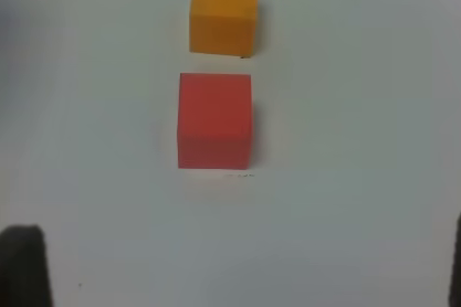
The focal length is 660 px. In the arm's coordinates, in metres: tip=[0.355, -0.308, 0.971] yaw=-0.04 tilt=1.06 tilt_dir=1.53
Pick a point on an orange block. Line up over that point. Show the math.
Orange block: at (222, 9)
Spot straight below the gripper: below the image
Gap right in the image ~ 0.000 m
Gap up in the image ~ 0.236 m
Image right, in the arm's axes = (cos(yaw), sin(yaw)) = (cos(-0.04), sin(-0.04)) = (0.999, -0.040)
Image up, in the arm's axes = (-sin(yaw), cos(yaw)) = (0.040, 0.999)
Move = gap right * image right + gap up * image up = 0.000 * (0.999, -0.040) + 0.236 * (0.040, 0.999) = (0.009, 0.236) m
Target = tip + move = (0.355, -0.308) + (0.009, 0.236) = (0.364, -0.072) m
Distance to move = sqrt(0.009**2 + 0.236**2) = 0.236 m
Lined up before moving (within 0.02 m)? 0.236 >= 0.02, so no
